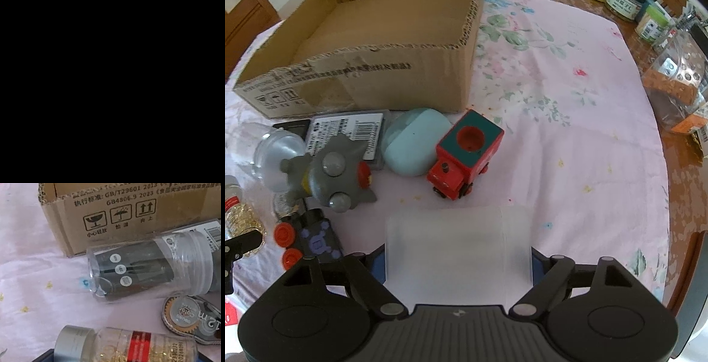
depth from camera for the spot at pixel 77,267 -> It's about 213 mm away.
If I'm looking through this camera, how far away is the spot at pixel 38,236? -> Somewhere near 239 mm.
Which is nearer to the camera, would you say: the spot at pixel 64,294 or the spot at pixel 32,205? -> Closer: the spot at pixel 64,294
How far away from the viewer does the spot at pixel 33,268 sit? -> Somewhere near 215 mm.
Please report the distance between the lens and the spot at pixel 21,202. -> Its depth is about 281 mm.
